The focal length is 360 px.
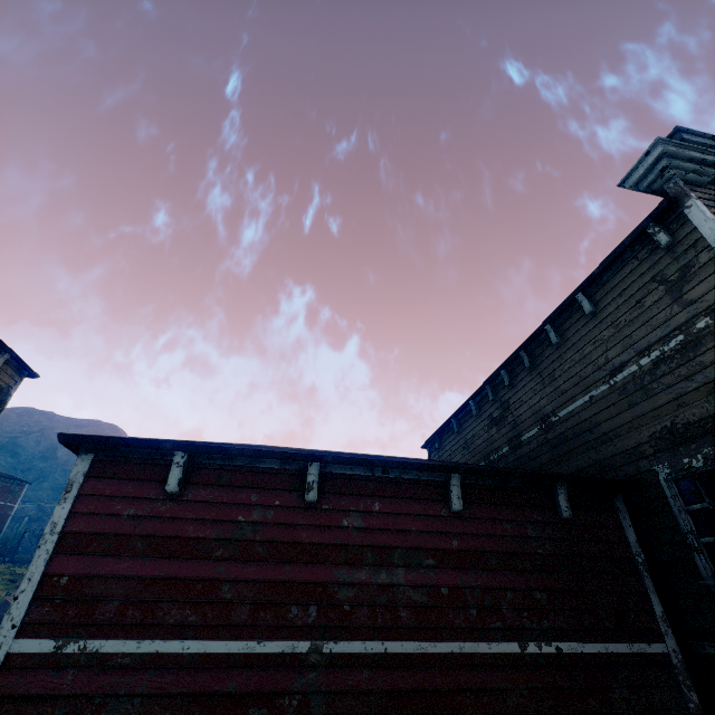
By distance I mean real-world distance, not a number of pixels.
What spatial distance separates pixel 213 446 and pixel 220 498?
2.25 ft

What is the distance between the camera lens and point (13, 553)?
32.8 m

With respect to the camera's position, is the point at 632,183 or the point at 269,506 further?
the point at 632,183

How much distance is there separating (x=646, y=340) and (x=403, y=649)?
6.23 metres

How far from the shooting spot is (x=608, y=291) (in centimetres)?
720

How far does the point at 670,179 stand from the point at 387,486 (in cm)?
712

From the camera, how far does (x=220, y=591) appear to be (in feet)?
13.7

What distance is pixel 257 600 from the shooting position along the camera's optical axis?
4188mm

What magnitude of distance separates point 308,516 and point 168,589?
175cm

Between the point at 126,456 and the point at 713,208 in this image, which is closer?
the point at 126,456

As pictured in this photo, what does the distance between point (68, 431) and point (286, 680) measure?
8983 centimetres

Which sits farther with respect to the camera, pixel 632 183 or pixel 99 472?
pixel 632 183

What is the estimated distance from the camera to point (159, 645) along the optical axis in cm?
381

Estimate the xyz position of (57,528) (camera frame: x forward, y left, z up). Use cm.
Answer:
(417, 350, -200)

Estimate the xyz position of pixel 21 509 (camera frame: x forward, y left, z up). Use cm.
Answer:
(4791, 4499, -2044)

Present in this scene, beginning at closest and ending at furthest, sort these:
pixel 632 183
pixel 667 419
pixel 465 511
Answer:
pixel 465 511 → pixel 667 419 → pixel 632 183

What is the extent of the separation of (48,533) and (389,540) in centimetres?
409

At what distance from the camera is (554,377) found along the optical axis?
27.6ft

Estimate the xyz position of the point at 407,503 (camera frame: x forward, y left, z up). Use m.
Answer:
(5.15, -0.72, -2.10)

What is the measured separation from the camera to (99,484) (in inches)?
178

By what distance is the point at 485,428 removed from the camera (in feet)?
36.7

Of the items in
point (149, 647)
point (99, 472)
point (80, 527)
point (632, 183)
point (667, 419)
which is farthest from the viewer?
point (632, 183)

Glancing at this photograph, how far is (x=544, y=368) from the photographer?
28.9ft
